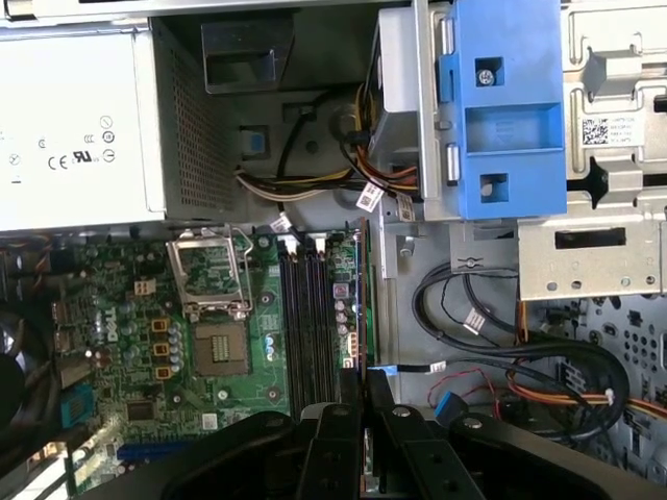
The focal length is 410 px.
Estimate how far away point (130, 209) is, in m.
0.169
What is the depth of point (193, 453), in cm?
9.0
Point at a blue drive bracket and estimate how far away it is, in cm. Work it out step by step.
Position in the image: (501, 77)
Opposite edges: (454, 110), (563, 106)
Size in the image = sqrt((563 - 454)**2 + (110 - 106)**2) = 109 px
Actual size ~ 4.0 cm
Depth = focal length * actual size / size in the image = 410 * 4.0 / 109 = 15.0 cm
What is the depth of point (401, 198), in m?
0.283
